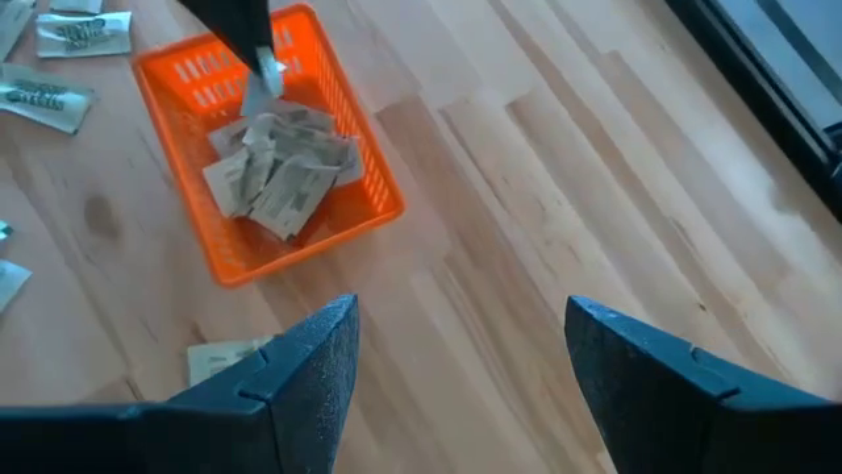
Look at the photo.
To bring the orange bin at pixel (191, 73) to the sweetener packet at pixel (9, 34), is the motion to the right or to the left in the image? left
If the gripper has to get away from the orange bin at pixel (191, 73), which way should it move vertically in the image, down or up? down
